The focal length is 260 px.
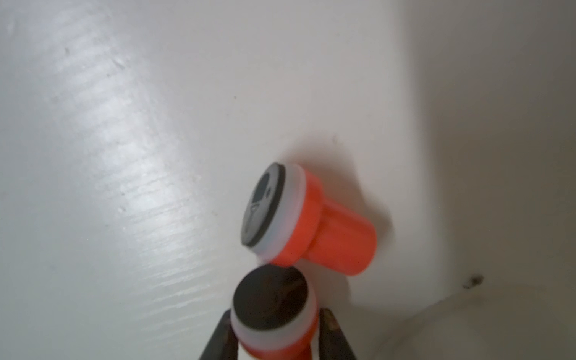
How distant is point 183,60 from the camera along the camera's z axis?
0.234 ft

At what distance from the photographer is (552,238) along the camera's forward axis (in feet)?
0.304

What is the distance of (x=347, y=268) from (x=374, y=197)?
0.079 ft

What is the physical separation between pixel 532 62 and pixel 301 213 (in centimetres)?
8.0

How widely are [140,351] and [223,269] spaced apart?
4.8 cm

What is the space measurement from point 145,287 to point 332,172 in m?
0.076

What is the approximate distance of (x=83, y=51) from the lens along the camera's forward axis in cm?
7.0

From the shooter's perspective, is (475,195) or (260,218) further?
(475,195)

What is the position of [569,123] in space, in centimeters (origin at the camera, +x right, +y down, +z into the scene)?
(8.7, -1.6, 8.3)

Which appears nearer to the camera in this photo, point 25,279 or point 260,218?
point 260,218

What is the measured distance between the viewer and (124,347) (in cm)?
9.6

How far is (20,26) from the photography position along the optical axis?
67 mm

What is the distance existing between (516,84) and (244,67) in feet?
0.265

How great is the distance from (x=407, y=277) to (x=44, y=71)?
0.426 ft

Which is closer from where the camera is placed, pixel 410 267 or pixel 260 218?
pixel 260 218

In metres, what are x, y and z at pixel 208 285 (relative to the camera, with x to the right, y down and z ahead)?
(-0.029, 0.036, 0.092)

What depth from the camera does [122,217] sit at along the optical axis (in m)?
0.083

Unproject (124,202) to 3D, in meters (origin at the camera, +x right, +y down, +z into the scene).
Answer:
(-0.053, 0.007, 0.081)

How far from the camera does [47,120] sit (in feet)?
0.241

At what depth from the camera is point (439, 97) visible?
7.9cm

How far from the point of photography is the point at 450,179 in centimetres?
8.5
